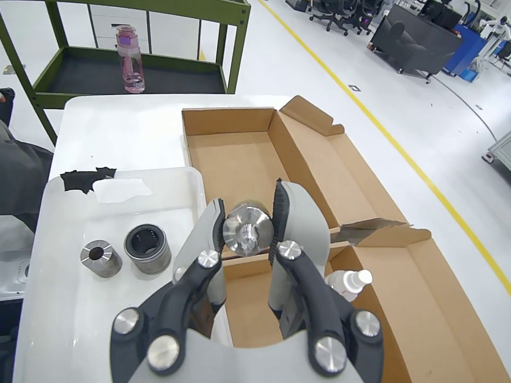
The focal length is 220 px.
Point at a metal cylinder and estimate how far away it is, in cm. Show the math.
Pixel: (247, 236)
Opposite edges: (224, 240), (270, 219)
Apparent span = sqrt((270 - 224)^2 + (240 - 219)^2) = 51 px
True span ≈ 2.5 cm
Distance from the camera = focal length * true span / apparent span = 220 * 2.5 / 51 = 10.8 cm
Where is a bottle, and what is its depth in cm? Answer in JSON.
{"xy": [346, 283], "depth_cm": 26.0}
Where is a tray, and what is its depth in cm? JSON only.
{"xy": [60, 335], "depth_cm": 26.3}
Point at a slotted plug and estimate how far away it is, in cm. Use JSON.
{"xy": [101, 257], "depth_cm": 28.4}
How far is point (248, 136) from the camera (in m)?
0.539
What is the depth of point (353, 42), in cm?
334.4
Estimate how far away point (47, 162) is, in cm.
47.3
